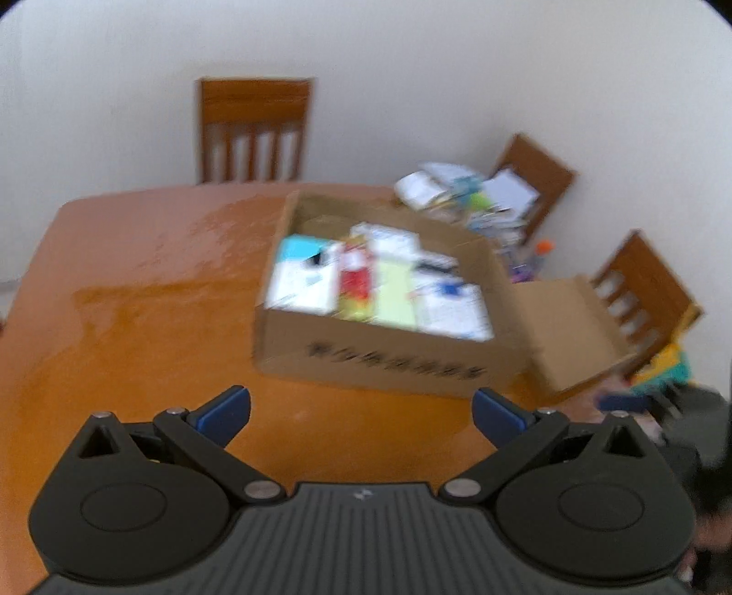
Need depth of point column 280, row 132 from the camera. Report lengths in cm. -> 99.6cm
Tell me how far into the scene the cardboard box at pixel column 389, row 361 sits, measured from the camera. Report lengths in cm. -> 32.6cm
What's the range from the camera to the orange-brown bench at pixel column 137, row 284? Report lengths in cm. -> 37.5cm
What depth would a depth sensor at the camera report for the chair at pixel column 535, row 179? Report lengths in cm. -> 115.8cm
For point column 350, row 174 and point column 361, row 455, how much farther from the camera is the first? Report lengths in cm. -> 94.2cm
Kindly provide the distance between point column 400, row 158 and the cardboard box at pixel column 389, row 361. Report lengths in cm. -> 113.6cm
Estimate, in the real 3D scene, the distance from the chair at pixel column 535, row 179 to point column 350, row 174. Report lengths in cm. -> 73.5cm
